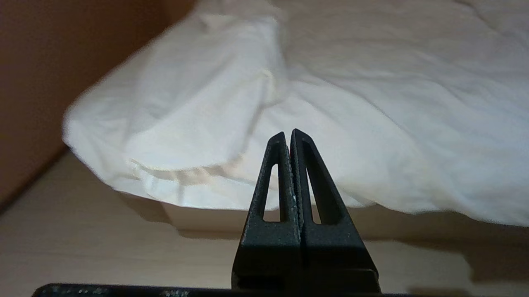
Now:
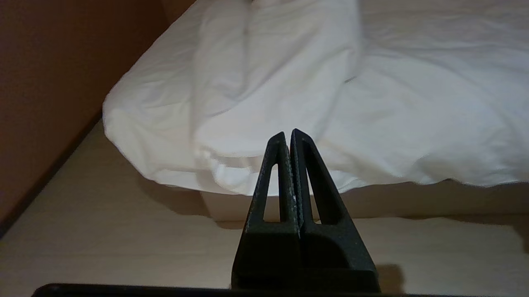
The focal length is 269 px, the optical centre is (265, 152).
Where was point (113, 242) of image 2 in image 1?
[82, 243]
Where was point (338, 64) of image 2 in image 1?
[254, 90]
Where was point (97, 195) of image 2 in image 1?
[77, 197]
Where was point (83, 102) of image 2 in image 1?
hidden
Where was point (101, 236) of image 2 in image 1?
[72, 236]
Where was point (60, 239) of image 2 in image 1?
[35, 237]
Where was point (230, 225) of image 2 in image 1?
[189, 234]
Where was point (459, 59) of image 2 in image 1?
[376, 89]
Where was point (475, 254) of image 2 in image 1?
[422, 279]
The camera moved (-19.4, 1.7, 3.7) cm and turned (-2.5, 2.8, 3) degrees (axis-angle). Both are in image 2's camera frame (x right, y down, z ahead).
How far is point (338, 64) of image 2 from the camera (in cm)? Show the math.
Same point in image 1: (254, 90)
Lens distortion: small
With the camera's turn undone = (254, 90) rotated by (2.5, -2.8, -3) degrees = (237, 78)
Shift in x = 237 - 338 = -101 px
Pixels from centre = 237 - 265 = -28 px
Depth = (focal length * move right - pixels from centre * move ahead) / shift = (269 * (-19.4) - (-28) * 3.7) / (-101) = (-5218.6 - (-103.6)) / (-101) = -5115 / (-101) = 50.6 cm
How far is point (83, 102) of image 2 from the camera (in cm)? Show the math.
Same point in image 1: hidden, so can't triangulate
Depth: about 154.1 cm
